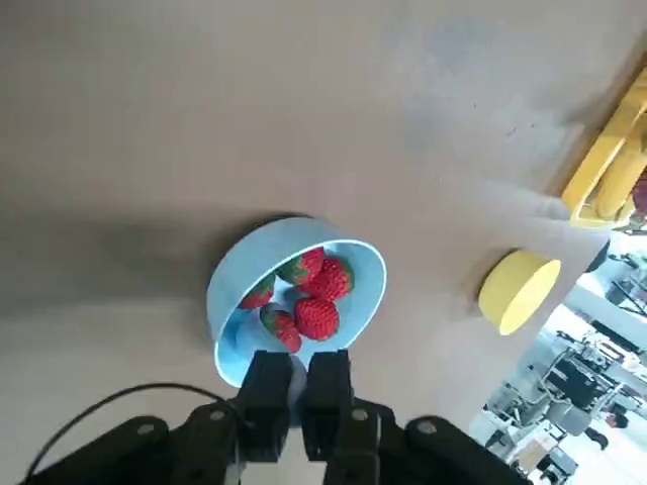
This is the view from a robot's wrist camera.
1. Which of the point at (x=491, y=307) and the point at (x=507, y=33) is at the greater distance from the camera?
point at (x=491, y=307)
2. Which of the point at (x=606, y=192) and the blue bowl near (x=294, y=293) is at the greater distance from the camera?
point at (x=606, y=192)
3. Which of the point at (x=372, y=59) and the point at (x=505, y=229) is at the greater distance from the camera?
point at (x=505, y=229)
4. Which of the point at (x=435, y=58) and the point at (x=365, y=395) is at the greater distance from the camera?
point at (x=365, y=395)
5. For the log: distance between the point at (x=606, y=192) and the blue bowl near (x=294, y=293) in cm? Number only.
49.3
